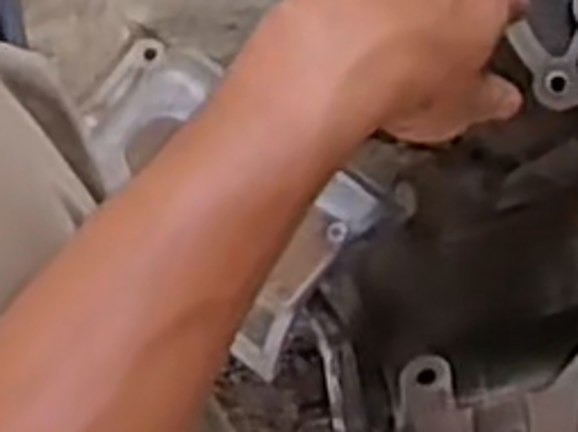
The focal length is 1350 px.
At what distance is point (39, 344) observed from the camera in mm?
395

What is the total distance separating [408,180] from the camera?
2.924 ft

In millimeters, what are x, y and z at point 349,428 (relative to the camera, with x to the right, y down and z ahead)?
(37, 131, 828)

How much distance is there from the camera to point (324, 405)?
841mm

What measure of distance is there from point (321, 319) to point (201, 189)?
1.316 ft

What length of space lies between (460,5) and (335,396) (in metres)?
0.39

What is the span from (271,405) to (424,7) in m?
0.46

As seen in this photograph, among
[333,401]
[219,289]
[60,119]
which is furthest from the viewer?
[333,401]

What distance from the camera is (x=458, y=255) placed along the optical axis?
2.924ft

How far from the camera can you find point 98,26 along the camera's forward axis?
2.915 feet

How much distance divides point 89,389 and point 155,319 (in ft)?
0.10

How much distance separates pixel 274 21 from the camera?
1.496 ft

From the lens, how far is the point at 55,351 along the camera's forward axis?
0.39 m

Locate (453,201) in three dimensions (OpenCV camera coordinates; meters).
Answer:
(0.108, -0.010, 0.886)

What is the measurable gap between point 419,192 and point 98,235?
49.8cm

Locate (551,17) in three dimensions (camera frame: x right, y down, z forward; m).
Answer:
(0.131, -0.099, 0.681)

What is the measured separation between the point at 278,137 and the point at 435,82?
0.07 m

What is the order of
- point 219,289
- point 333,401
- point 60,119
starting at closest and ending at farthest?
1. point 219,289
2. point 60,119
3. point 333,401

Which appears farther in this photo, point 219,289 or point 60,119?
point 60,119

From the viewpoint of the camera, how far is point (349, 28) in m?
0.45

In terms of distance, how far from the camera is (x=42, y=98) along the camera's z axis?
47.8 cm

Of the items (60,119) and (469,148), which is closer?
(60,119)

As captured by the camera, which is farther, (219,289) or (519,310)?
(519,310)
